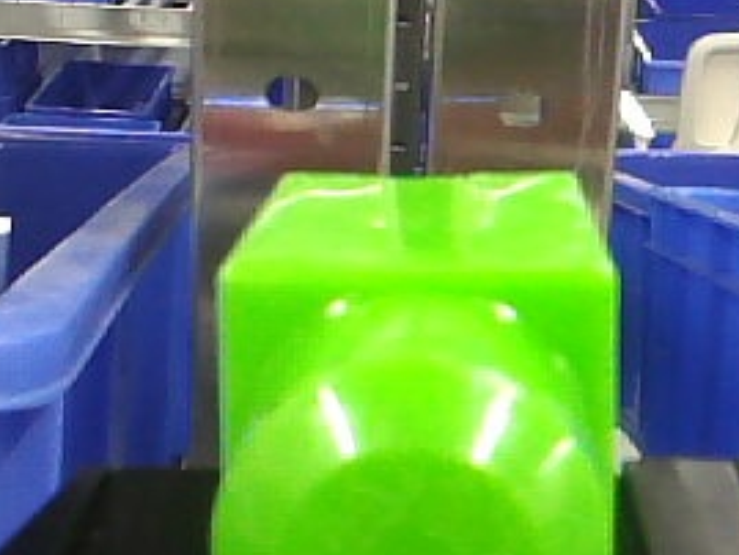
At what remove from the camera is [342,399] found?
0.090m

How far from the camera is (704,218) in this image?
0.584 meters

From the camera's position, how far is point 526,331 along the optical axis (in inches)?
3.92

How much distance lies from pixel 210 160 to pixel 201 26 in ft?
0.099

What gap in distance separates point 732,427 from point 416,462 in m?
0.498

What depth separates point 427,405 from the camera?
0.089 meters

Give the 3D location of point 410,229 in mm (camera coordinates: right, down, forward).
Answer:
(3, -4, 109)

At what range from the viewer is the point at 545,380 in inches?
3.76

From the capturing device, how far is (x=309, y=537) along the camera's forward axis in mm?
89

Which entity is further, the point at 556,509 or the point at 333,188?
the point at 333,188

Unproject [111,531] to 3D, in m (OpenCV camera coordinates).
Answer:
(-0.019, 0.019, 0.106)

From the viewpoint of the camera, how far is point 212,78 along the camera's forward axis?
29.9 cm

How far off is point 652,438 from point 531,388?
23.53 inches

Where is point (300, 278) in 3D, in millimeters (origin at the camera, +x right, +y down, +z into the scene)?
(-5, 0, 100)

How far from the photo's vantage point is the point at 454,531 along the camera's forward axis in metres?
0.089

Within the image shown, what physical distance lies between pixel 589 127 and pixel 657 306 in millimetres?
331

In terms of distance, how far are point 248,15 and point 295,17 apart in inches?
0.41

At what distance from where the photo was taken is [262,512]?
0.090 meters

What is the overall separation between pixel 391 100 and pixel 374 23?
0.078 meters

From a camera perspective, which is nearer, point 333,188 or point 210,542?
point 210,542
